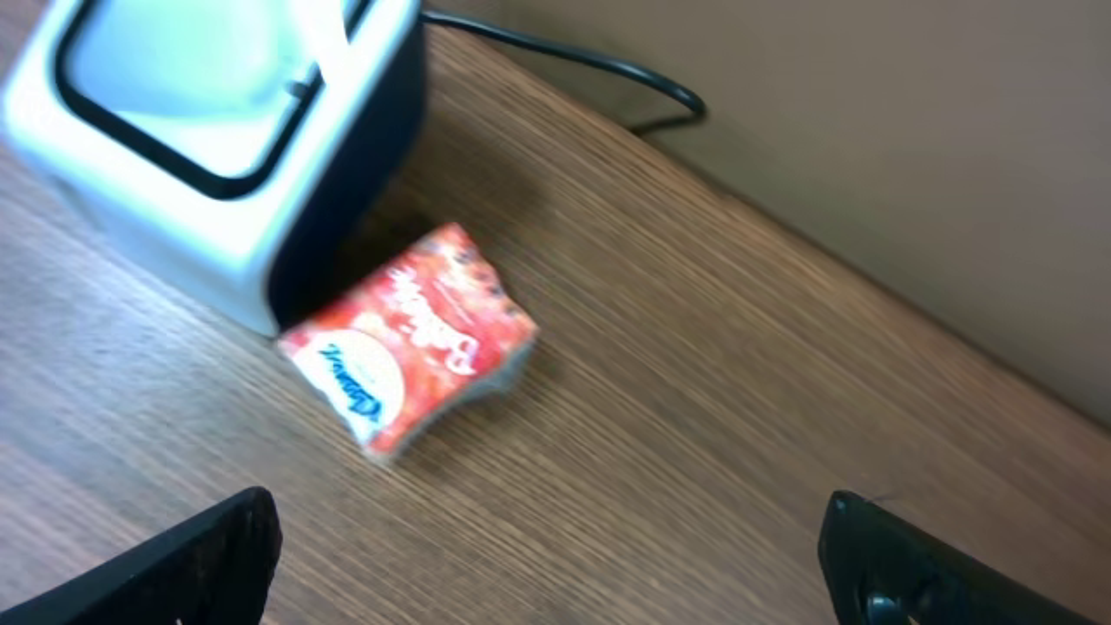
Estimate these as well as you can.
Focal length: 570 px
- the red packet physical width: 0.064 metres
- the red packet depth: 0.177 metres
